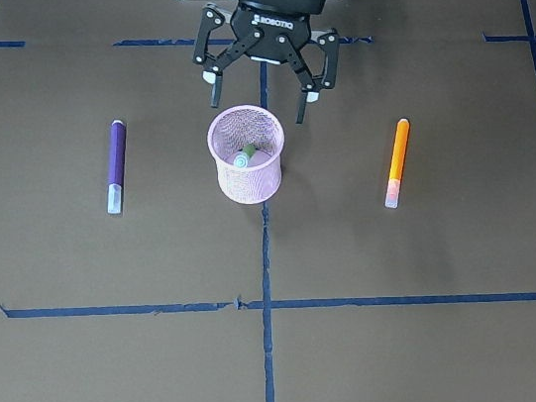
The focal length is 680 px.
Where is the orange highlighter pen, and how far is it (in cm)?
(401, 143), 92.7 cm
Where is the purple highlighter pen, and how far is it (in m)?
(117, 153), 0.902 m
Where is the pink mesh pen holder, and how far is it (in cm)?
(247, 141), 90.6 cm
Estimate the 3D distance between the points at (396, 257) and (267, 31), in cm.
33.1
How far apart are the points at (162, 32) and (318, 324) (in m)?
0.493
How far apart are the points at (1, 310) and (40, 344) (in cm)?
6.3
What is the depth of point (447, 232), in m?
0.884
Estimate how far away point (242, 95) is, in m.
0.956
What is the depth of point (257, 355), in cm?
81.0
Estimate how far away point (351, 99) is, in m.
0.964
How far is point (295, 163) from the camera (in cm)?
91.4
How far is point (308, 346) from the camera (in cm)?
81.5
